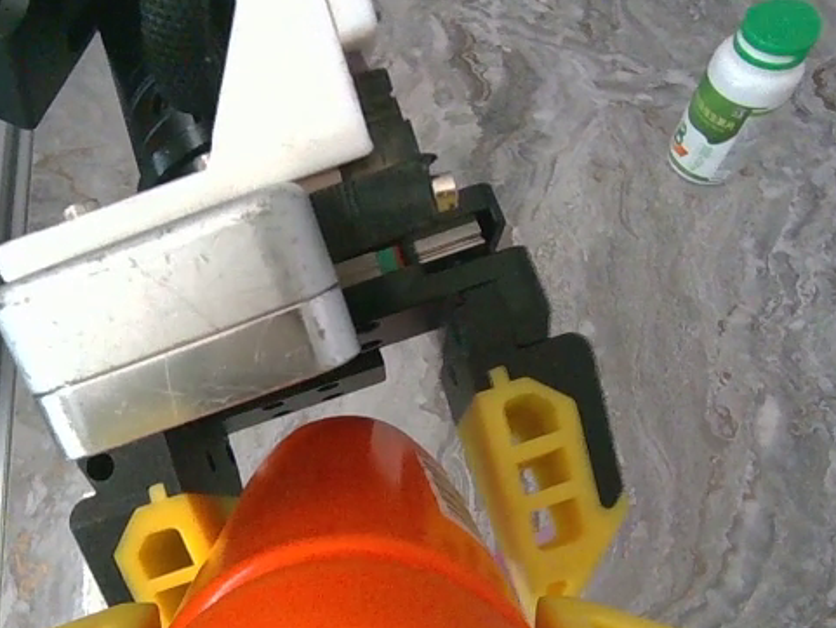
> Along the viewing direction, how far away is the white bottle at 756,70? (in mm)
roughly 381 mm
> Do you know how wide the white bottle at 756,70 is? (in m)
roughly 0.046 m
